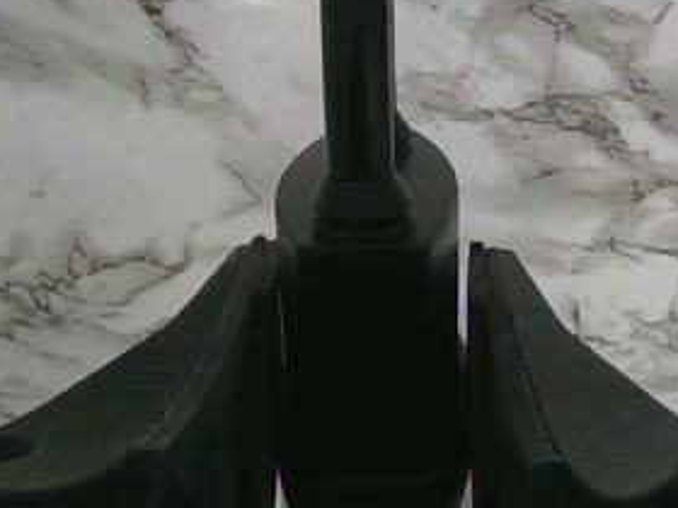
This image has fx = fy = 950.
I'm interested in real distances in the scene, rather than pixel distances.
How much distance lies between the spot at (589, 218) and the spot at (531, 39), point to point? A rough figure will do. Don't use digits.
=> Seven centimetres.
How much distance lies between the spot at (362, 412) and the spot at (538, 20), point to point? A rough figure will do. Don't use digits.
=> Fifteen centimetres.
How much distance lies between the spot at (240, 59) and the spot at (613, 262), point to point? A rough figure will do. Don't use digits.
=> Fourteen centimetres.
